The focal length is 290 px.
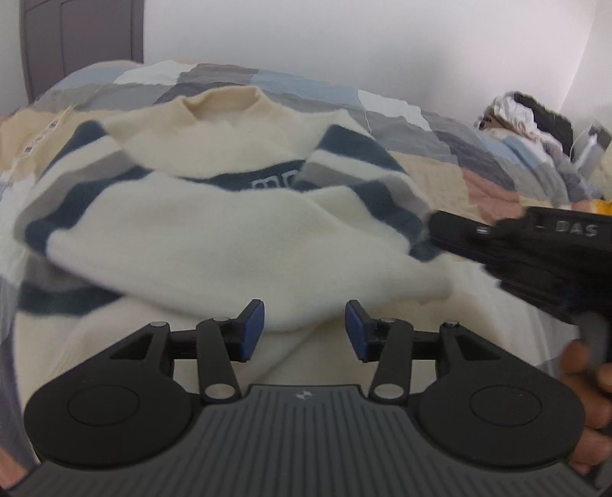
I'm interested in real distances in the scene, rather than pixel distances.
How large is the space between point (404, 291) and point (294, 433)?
195mm

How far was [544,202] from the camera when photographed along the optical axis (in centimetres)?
49.4

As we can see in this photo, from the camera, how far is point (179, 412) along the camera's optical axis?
5.0 centimetres

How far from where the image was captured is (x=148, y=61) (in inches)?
39.10

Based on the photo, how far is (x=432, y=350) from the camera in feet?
0.301

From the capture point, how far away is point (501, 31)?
0.812 metres

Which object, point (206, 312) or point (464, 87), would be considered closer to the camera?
point (206, 312)

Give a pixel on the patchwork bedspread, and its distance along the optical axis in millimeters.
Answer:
(439, 160), 474 millimeters

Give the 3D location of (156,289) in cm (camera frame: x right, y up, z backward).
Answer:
(-11.7, -3.8, -20.0)

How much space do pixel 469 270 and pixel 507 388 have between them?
0.266m

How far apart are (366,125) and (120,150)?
1.356 ft

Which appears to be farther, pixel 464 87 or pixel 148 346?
pixel 464 87

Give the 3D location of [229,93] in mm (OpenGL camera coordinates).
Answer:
(-128, 236, -418)

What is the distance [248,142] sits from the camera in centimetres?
38.0

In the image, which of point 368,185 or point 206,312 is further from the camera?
point 368,185

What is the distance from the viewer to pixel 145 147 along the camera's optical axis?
332 mm

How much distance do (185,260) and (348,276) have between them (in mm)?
130

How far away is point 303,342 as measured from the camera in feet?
0.692
